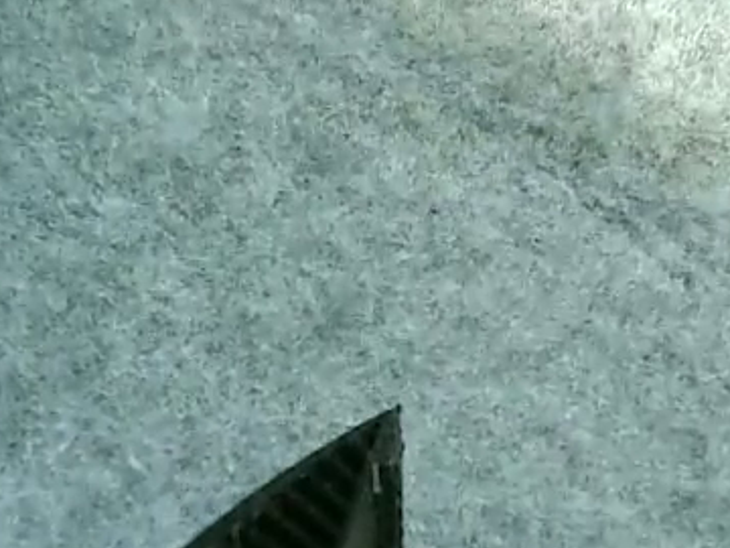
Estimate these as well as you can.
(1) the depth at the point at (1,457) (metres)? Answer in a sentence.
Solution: Looking through the camera, the point at (1,457) is about 0.169 metres away.
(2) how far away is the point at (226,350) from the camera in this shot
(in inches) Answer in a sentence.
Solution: Looking through the camera, the point at (226,350) is about 6.7 inches away.
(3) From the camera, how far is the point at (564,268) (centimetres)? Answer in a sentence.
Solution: In this image, the depth of the point at (564,268) is roughly 17.5 centimetres.
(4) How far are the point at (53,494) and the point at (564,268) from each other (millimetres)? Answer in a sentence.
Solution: A straight line from the point at (53,494) to the point at (564,268) would be 102 millimetres long.
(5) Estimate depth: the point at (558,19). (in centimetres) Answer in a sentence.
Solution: From where the picture was taken, the point at (558,19) is about 17.8 centimetres away.
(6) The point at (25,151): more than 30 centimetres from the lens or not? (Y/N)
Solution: N
